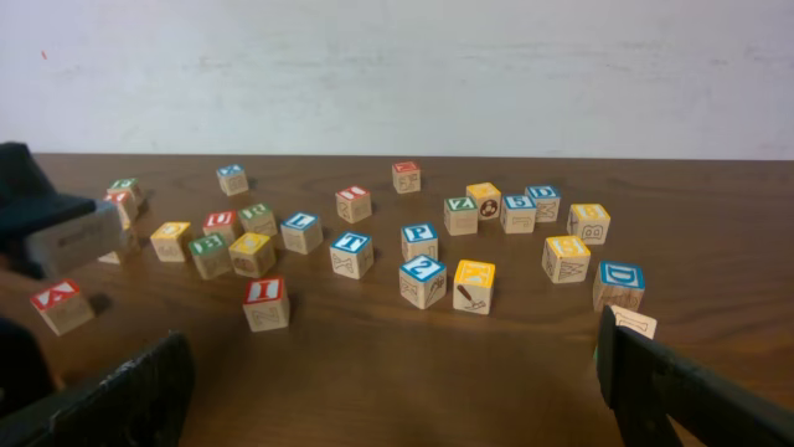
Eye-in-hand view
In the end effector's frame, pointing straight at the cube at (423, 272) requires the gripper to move down.
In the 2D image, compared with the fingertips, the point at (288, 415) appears lower.
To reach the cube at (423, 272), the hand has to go right.
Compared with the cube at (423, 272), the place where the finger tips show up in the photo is lower.
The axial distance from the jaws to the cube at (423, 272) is 21 cm.
